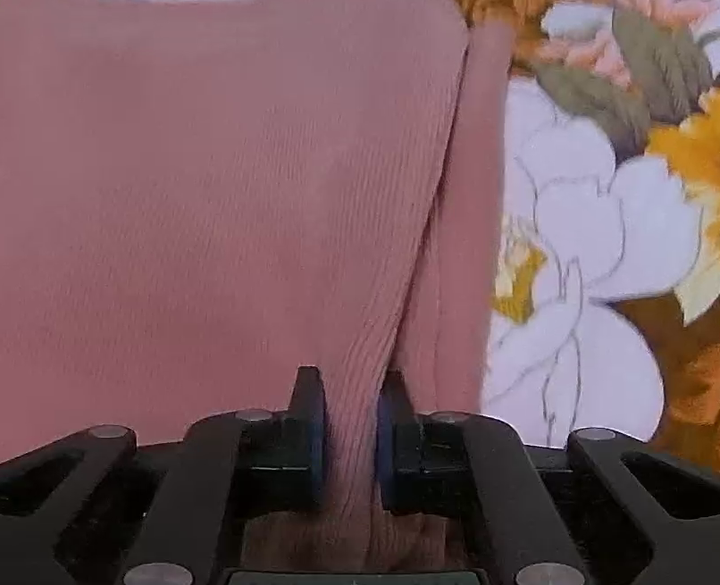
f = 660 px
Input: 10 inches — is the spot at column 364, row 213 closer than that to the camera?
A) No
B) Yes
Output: B) Yes
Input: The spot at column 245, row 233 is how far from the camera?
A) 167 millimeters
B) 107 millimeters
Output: A) 167 millimeters
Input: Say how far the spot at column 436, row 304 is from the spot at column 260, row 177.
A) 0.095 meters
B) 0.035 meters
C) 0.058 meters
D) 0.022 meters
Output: C) 0.058 meters
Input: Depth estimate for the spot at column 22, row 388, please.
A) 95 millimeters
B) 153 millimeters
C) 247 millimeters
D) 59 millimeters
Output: B) 153 millimeters
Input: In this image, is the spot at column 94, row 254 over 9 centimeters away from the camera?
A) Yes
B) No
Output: A) Yes
